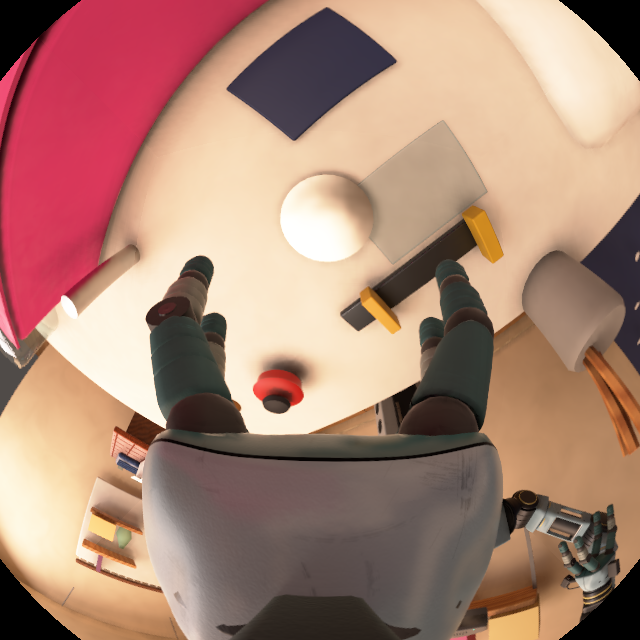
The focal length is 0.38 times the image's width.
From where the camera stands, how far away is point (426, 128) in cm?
15.8

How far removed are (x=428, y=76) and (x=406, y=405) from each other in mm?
911

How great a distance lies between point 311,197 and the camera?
20.4 cm

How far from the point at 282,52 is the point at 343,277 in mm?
245

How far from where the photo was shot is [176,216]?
0.702 feet

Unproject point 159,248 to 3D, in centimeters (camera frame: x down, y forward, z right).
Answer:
(-8.6, 23.6, -19.3)

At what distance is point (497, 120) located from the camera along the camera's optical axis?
0.446 feet

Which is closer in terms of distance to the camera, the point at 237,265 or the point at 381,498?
the point at 381,498

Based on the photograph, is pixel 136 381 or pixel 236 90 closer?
pixel 236 90

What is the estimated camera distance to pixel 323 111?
0.15 meters

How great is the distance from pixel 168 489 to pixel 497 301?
1.217ft

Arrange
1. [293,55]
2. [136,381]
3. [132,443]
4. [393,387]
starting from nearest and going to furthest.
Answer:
[293,55] < [393,387] < [136,381] < [132,443]

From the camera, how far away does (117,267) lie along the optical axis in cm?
20.0

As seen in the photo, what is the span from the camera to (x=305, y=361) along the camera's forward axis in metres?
0.34

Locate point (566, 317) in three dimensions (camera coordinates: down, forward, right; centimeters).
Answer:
(-0.3, 17.5, 28.9)

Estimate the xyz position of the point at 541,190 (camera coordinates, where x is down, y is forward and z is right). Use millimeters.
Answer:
(-157, 171, 268)

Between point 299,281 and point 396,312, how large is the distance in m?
0.12

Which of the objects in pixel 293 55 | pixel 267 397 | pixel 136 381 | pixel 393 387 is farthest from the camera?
pixel 136 381

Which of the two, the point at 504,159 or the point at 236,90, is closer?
the point at 236,90

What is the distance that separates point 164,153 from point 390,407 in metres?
0.92

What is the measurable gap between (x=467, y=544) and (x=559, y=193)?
375mm

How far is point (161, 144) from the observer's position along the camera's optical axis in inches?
6.39

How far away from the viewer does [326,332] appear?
0.31 meters
